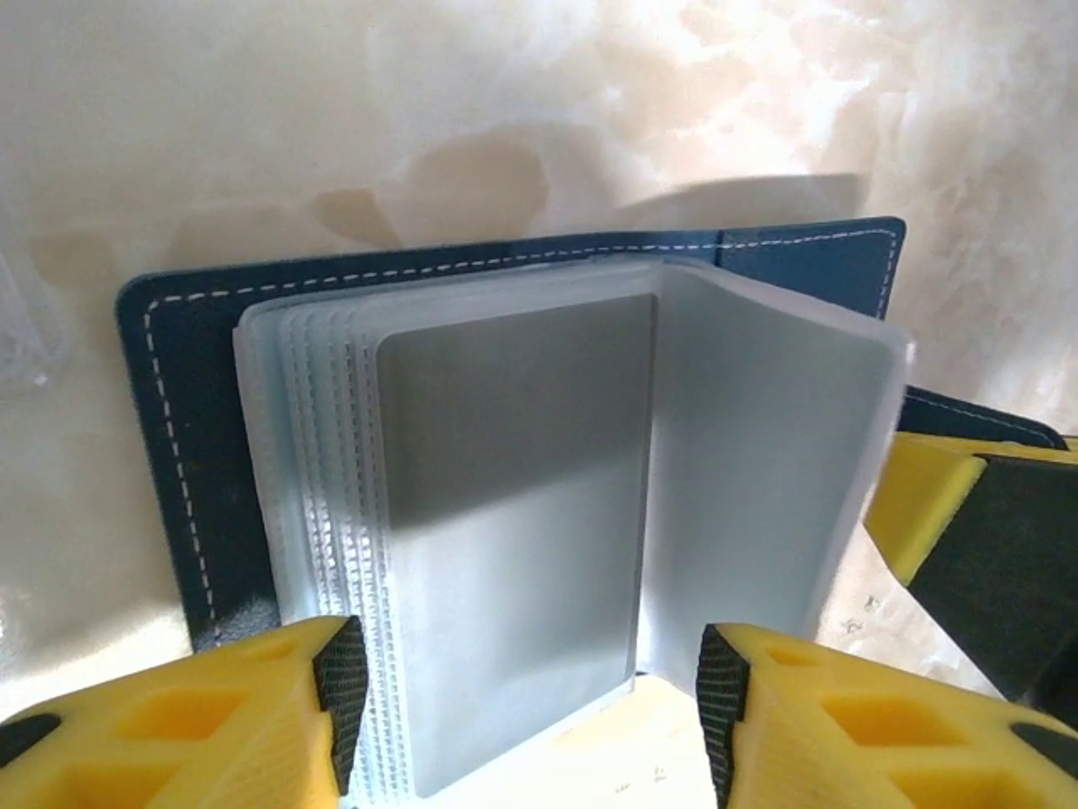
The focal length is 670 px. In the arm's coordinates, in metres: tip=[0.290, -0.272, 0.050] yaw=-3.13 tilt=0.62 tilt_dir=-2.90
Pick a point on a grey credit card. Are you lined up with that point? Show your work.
Grey credit card: pixel (514, 506)
Where the gripper would land, going straight down: (459, 580)
Gap right in the picture ≈ 0.011 m
Gap up in the picture ≈ 0.011 m
Picture right, in the arm's axes = (cos(yaw), sin(yaw)) = (cos(-3.13), sin(-3.13)) = (-1.000, -0.012)
Picture up, in the arm's axes = (-sin(yaw), cos(yaw)) = (0.012, -1.000)
Move = gap right * picture right + gap up * picture up = 0.011 * (-1.000, -0.012) + 0.011 * (0.012, -1.000) = (-0.011, -0.011) m
Goal = tip + move = (0.290, -0.272) + (-0.011, -0.011) = (0.279, -0.283) m
Distance to move = sqrt((-0.011)^2 + (-0.011)^2) = 0.016 m
Lined up (within 0.02 m)? 0.016 < 0.02, so yes
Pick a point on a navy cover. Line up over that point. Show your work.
Navy cover: pixel (186, 439)
Where the gripper would land, going straight down: (459, 580)
Gap right in the picture ≈ -0.036 m
Gap up in the picture ≈ 0.028 m
Picture right, in the arm's axes = (cos(yaw), sin(yaw)) = (cos(-3.13), sin(-3.13)) = (-1.000, -0.012)
Picture up, in the arm's axes = (-sin(yaw), cos(yaw)) = (0.012, -1.000)
Move = gap right * picture right + gap up * picture up = -0.036 * (-1.000, -0.012) + 0.028 * (0.012, -1.000) = (0.036, -0.028) m
Goal = tip + move = (0.290, -0.272) + (0.036, -0.028) = (0.326, -0.300) m
Distance to move = sqrt(0.036^2 + (-0.028)^2) = 0.046 m
Lined up to begin with (within 0.02 m)? 0.046 >= 0.02, so no
